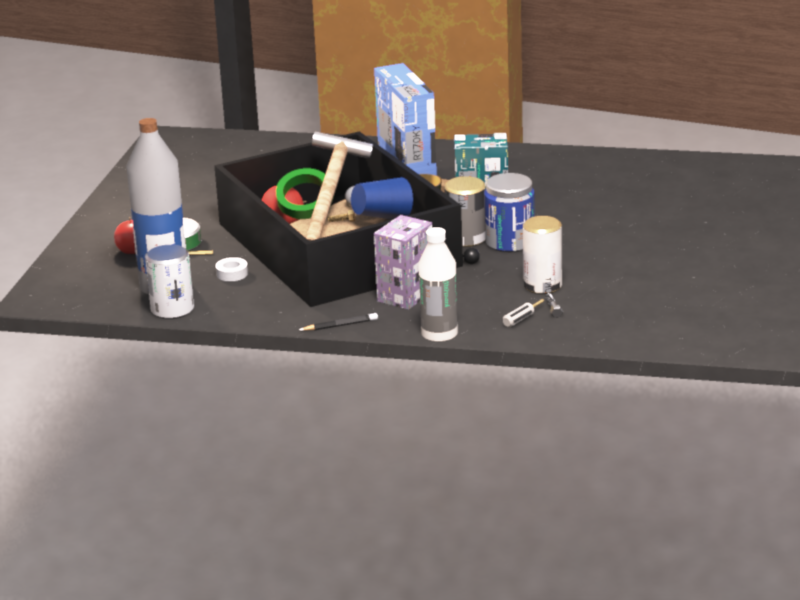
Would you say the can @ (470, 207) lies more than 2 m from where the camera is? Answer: yes
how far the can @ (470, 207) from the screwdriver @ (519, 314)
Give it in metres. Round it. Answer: 0.3 m
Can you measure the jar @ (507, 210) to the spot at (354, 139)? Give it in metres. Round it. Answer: 0.4 m
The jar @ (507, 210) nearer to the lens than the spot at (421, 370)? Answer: yes
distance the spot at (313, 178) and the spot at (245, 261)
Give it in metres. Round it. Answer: 0.2 m
